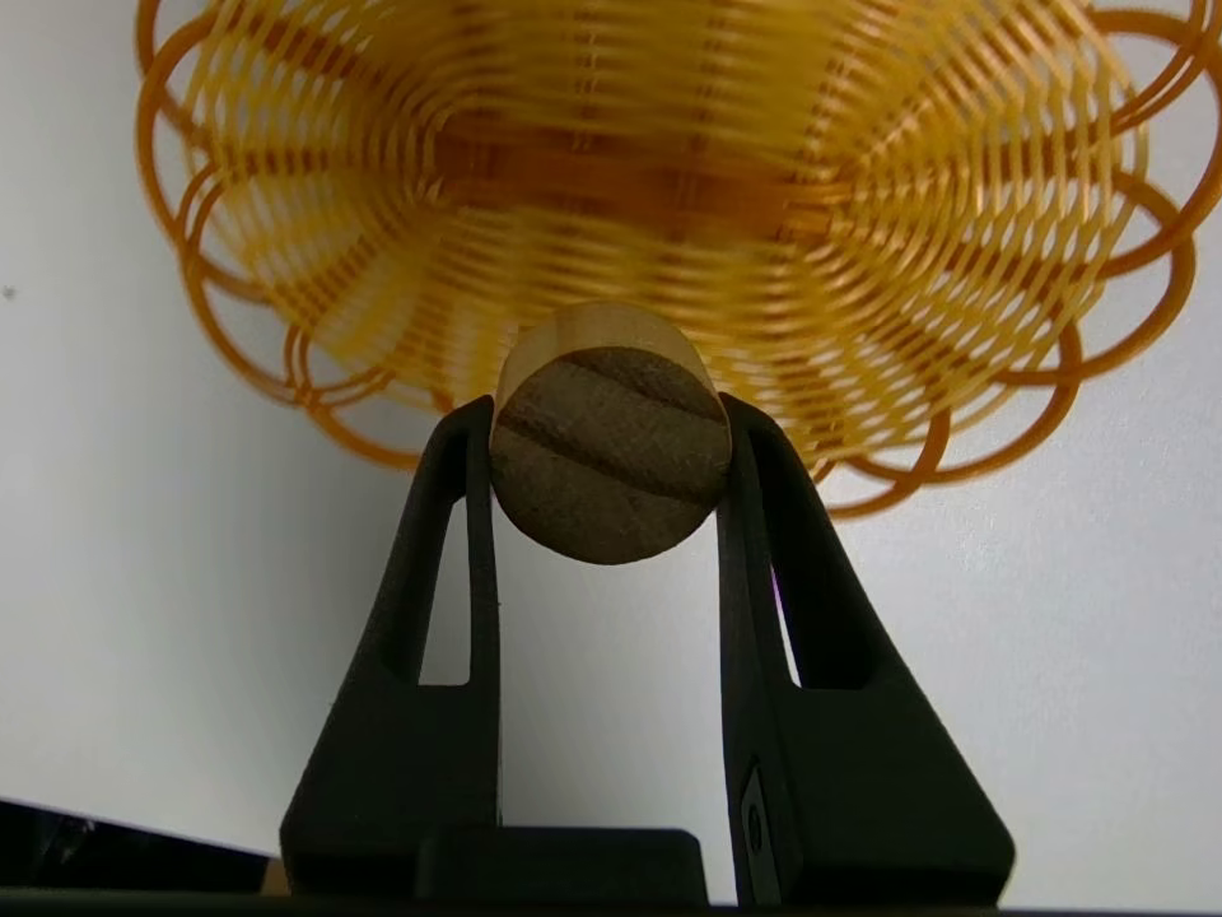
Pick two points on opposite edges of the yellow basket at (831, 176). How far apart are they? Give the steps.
Physical size ≈ 24.0 cm
Edges: (180, 257), (1194, 257)
Size in pixels = 1194 - 180 = 1014 px
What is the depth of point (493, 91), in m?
0.17
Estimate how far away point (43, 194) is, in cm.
21.5
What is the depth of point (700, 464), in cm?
10.9
